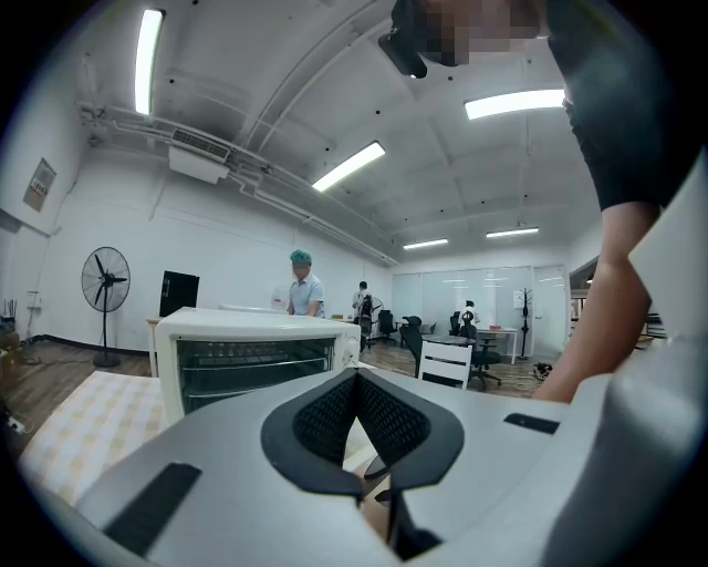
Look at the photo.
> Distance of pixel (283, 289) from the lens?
3.17 m
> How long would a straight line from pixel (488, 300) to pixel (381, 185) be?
4.01 m
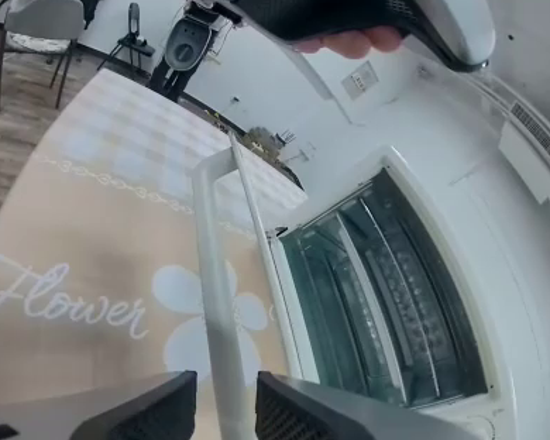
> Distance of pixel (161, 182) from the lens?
0.29 m
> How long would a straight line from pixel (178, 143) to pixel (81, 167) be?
0.22 m
